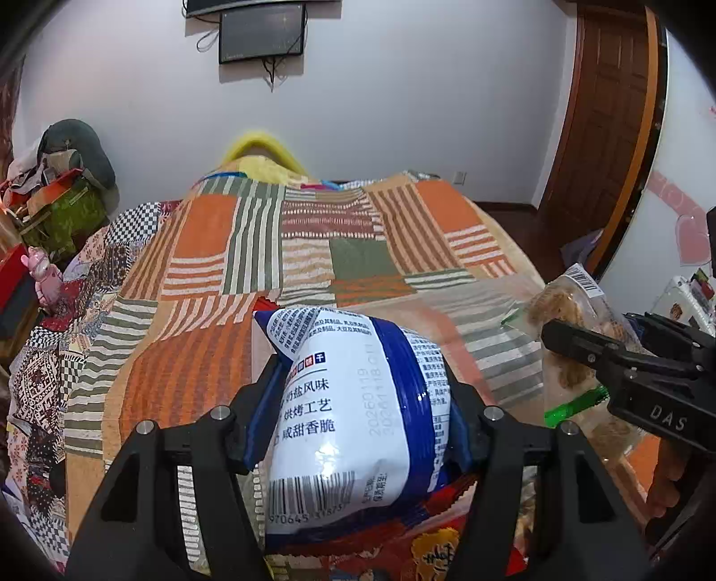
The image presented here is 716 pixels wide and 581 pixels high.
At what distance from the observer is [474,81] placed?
3.843ft

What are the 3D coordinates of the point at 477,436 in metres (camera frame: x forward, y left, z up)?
(0.067, -0.035, -0.044)

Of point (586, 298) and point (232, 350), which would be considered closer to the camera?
point (586, 298)

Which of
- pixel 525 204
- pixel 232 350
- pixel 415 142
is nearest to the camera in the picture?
pixel 232 350

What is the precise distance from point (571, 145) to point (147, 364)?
2420 mm

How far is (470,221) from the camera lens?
539 millimetres

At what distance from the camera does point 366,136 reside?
1.33 m

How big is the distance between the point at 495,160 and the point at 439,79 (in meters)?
0.73

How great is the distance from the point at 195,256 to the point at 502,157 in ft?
6.42

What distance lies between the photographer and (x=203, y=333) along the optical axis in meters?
0.29

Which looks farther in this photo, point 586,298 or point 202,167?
point 202,167

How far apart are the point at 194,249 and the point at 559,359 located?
54.8 cm

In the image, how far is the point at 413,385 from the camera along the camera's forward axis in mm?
80

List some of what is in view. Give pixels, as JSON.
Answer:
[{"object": "wooden door", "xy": [604, 112]}]

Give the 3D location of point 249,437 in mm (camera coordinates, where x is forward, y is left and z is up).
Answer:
(66, 31, -43)

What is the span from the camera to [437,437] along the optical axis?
73mm

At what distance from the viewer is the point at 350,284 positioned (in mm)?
408

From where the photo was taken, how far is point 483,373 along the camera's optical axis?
0.23 meters
